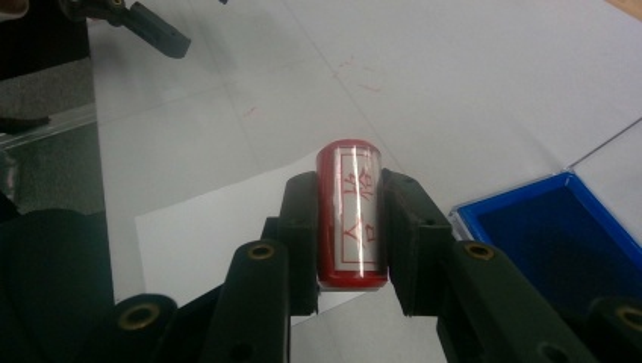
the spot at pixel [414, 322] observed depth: 0.180 metres.
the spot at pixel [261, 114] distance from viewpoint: 0.267 metres.
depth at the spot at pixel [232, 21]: 0.333 metres.
